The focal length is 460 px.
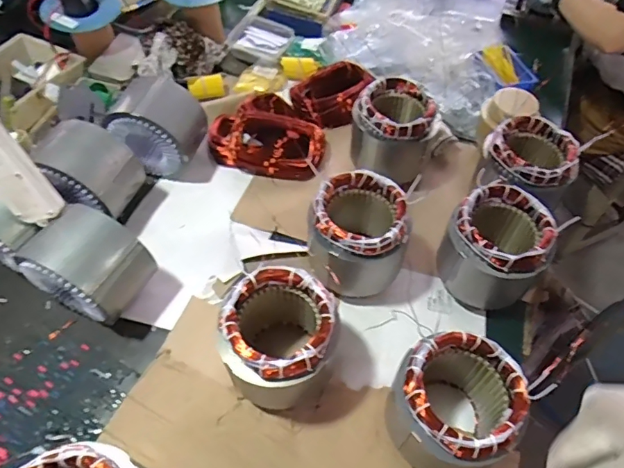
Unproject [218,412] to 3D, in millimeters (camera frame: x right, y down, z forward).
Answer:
(-131, 254, 669)

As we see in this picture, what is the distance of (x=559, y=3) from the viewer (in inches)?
46.51

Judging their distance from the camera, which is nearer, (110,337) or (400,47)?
(110,337)

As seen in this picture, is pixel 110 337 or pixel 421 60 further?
pixel 421 60

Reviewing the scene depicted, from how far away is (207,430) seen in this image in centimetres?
65.6

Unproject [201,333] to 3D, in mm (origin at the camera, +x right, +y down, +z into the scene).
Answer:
(-174, 158, 749)

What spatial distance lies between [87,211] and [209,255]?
0.209 m

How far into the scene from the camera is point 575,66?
4.648 ft

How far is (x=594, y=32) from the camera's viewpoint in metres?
1.083

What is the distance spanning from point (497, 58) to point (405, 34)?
0.298 meters

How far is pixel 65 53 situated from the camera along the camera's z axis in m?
1.051

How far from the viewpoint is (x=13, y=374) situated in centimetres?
70.5

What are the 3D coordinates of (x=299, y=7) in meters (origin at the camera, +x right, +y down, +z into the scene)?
(-0.031, -0.587, 1.211)

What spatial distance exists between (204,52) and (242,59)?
0.339 ft

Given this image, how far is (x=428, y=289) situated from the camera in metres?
0.779

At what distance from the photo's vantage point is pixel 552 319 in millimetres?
1480

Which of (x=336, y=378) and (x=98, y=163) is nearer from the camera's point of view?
(x=336, y=378)

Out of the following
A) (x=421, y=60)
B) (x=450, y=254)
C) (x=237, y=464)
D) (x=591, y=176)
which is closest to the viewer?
(x=237, y=464)

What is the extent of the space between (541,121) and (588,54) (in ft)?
2.405

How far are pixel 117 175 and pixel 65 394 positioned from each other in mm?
344

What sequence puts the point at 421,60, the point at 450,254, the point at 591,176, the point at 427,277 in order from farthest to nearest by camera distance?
the point at 591,176, the point at 421,60, the point at 427,277, the point at 450,254

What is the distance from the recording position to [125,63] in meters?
1.037

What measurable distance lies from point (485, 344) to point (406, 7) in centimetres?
89.9
